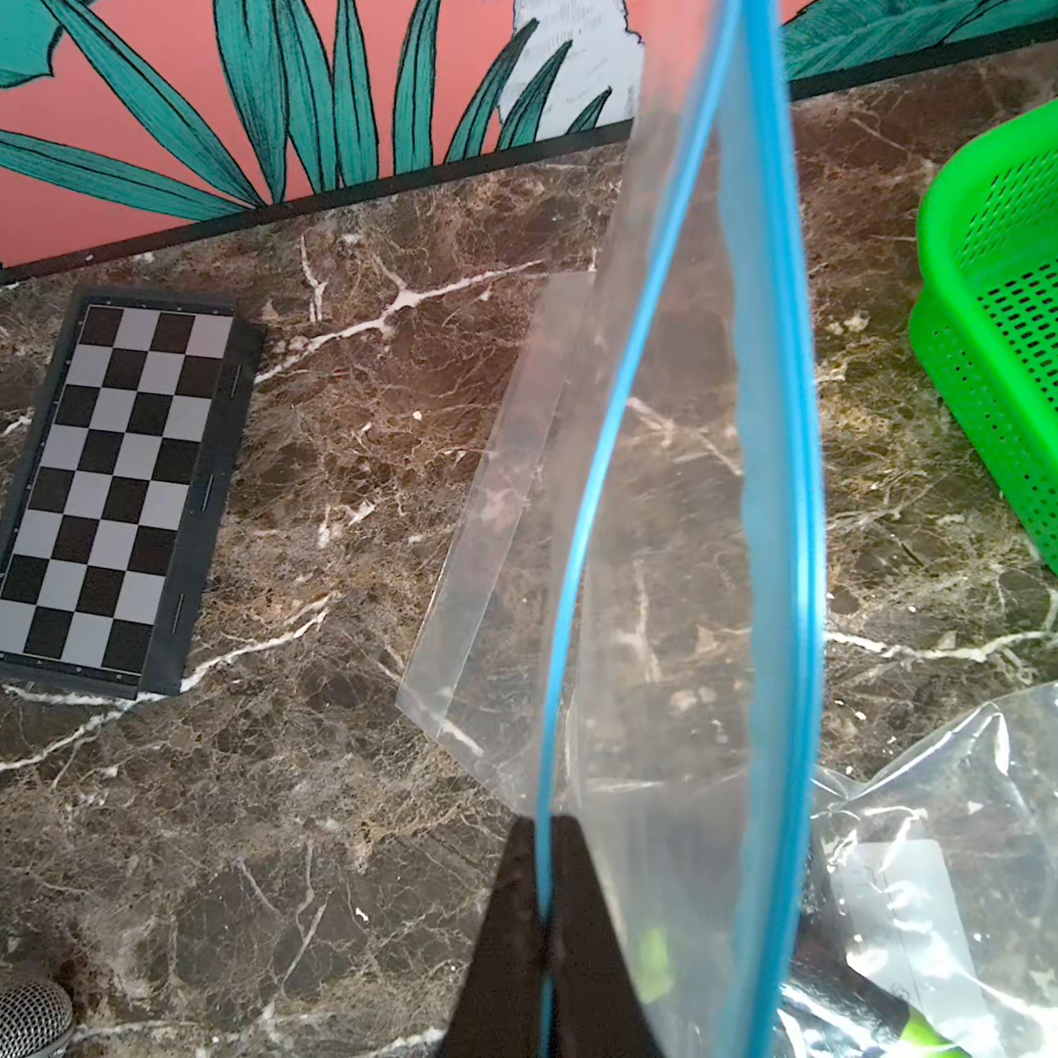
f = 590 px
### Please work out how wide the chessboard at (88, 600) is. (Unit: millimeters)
approximately 133 mm

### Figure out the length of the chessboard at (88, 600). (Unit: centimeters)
approximately 24.5 cm

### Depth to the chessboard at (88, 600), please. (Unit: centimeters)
approximately 36.8 cm

